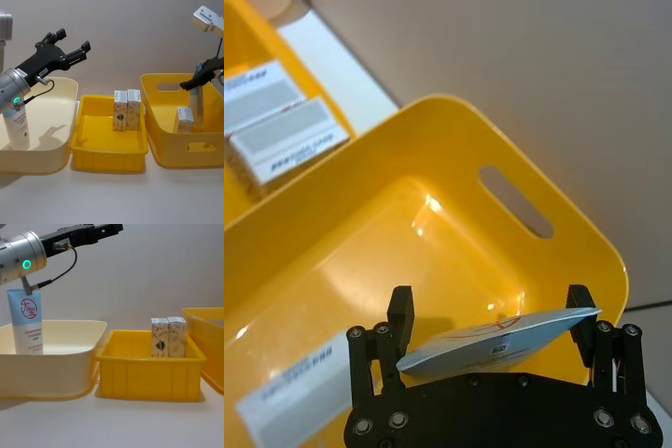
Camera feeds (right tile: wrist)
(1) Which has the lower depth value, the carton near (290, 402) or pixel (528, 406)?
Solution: That's pixel (528, 406).
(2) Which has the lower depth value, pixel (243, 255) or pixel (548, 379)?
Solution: That's pixel (548, 379).
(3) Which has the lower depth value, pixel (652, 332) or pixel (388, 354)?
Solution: That's pixel (388, 354).
